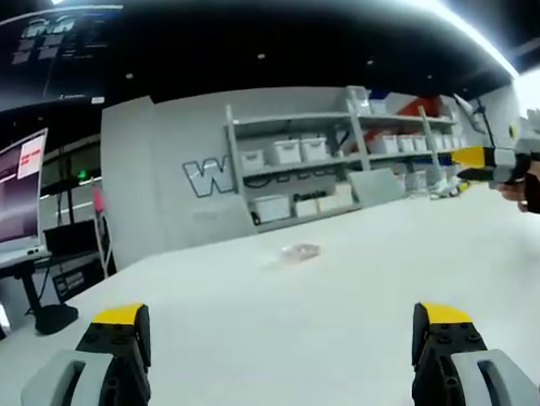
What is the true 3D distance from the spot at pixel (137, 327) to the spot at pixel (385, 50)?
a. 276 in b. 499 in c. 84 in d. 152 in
d
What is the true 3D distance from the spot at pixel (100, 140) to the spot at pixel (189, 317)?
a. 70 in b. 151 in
b
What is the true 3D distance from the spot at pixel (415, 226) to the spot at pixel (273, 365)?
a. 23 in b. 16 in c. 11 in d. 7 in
a
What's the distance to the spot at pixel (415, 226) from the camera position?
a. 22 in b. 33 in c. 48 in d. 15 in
a
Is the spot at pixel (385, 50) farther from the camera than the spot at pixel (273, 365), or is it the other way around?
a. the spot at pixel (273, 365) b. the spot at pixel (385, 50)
b
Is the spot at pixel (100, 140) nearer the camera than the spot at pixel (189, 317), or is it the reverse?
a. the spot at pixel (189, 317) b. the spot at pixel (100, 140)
a
